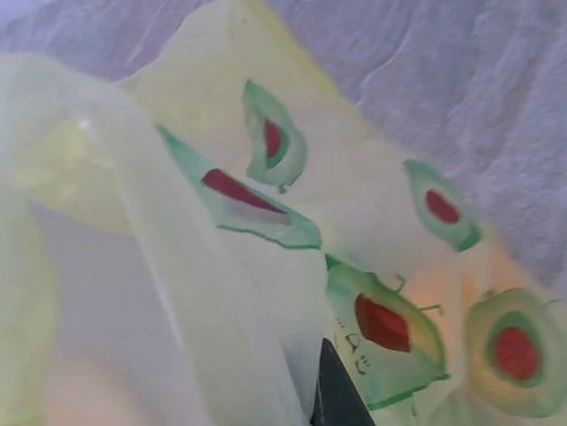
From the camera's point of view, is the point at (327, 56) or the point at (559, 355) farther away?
The point at (327, 56).
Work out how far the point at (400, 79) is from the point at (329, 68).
0.059m.
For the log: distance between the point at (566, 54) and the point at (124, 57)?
0.410m.
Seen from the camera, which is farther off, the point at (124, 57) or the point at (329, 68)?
The point at (124, 57).
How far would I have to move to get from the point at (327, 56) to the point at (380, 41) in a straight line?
0.043m.
